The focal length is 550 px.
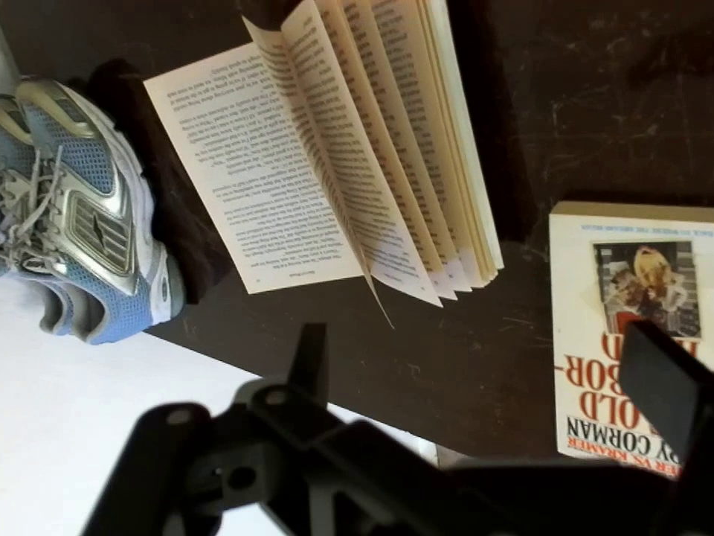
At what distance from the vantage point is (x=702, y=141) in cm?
26.0

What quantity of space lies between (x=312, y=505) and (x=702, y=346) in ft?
0.89

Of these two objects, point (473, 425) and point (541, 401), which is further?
point (473, 425)

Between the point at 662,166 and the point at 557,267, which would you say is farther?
the point at 557,267

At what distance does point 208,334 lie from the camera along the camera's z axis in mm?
652

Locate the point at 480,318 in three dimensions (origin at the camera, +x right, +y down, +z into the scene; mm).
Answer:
(90, 36, 393)

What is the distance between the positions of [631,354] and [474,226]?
165 mm

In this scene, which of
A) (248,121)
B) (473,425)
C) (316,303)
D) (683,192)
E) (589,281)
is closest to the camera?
(683,192)

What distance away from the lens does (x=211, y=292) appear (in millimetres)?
604

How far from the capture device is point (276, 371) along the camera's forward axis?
59.6cm

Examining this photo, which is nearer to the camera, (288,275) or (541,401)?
(541,401)

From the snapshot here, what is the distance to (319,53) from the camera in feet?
0.96

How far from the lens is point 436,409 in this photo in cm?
46.6

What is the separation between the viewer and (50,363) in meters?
0.74

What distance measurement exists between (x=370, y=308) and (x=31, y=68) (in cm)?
46.7

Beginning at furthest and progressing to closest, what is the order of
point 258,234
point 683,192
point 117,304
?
1. point 117,304
2. point 258,234
3. point 683,192

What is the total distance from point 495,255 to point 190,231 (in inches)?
14.02

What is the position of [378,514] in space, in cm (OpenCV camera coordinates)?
(0.3, 3.7, 8.1)

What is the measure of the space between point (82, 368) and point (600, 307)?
2.328ft

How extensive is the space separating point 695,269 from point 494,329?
14.5cm

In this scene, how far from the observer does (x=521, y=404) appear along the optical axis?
1.333 ft

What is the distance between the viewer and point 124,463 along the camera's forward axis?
96mm

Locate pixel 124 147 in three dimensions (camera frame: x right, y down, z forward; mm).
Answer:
(-224, -117, 537)
